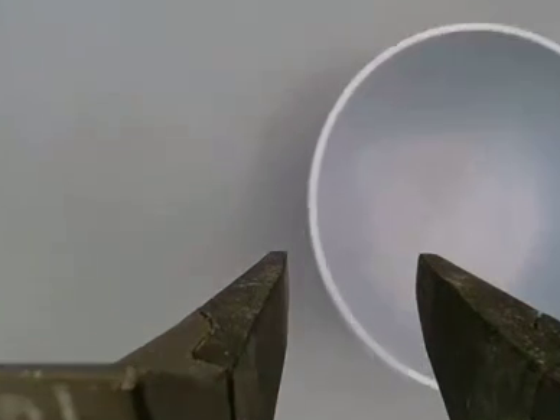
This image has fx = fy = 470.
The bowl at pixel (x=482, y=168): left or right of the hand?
right
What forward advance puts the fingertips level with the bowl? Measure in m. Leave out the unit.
0.146
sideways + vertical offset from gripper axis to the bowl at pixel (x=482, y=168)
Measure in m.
right: 0.084, down: 0.021
